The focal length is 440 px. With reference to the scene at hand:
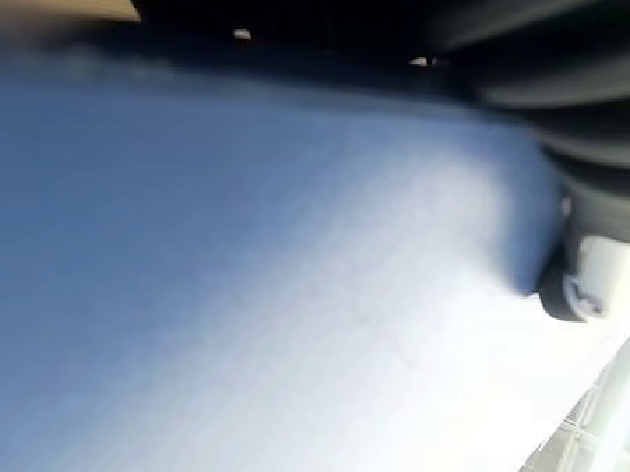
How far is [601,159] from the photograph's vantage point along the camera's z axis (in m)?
0.08

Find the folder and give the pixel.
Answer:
(210, 327)

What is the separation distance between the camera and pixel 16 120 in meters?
0.04

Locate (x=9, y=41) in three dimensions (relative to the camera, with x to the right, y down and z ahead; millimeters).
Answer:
(-30, -19, 45)

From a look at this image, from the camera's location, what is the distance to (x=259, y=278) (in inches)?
2.63

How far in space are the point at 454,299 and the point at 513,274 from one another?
21 millimetres

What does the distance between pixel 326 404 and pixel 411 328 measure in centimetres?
3.3

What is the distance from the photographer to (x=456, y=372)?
0.13 metres

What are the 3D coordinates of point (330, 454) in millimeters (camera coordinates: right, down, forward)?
(4, 54, 105)

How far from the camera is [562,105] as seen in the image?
3.57 inches

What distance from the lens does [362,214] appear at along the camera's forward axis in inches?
3.17

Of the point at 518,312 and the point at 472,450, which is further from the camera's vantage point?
the point at 472,450

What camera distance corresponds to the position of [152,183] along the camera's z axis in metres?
0.06

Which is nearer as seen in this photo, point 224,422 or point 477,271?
point 224,422

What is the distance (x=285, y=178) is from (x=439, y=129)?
0.03m

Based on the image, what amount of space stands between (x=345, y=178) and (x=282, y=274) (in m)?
0.02

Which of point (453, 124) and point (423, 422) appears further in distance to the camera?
point (423, 422)

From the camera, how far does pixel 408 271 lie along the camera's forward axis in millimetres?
98
